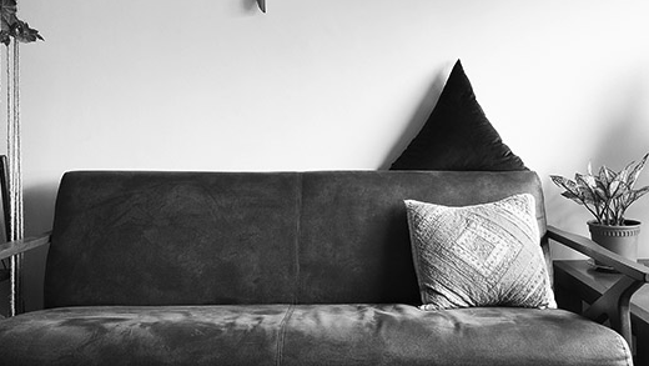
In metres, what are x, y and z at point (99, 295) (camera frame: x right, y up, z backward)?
(-0.81, -0.40, -2.38)

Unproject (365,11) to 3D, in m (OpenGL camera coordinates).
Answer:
(0.17, 0.72, -2.74)

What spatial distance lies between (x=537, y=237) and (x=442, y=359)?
0.65 metres

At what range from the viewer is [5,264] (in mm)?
2539

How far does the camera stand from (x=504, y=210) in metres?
2.29

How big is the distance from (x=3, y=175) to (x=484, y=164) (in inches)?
73.8

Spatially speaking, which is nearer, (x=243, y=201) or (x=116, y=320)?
(x=116, y=320)

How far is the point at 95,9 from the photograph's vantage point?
2.69 meters

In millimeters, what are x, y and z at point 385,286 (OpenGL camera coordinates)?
(220, -375, -2393)

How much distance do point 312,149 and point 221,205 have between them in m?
0.51

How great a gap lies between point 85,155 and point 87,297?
652 millimetres

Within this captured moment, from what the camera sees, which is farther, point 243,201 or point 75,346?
point 243,201

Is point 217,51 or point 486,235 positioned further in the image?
point 217,51

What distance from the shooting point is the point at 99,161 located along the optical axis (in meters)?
2.74

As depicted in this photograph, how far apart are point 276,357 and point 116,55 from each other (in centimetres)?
152

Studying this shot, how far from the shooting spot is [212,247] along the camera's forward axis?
2418 mm

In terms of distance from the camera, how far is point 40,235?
2485 millimetres

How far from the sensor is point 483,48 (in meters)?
2.76

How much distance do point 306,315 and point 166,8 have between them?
143 centimetres

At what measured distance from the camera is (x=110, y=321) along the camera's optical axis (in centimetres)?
201

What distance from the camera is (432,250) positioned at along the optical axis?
223cm
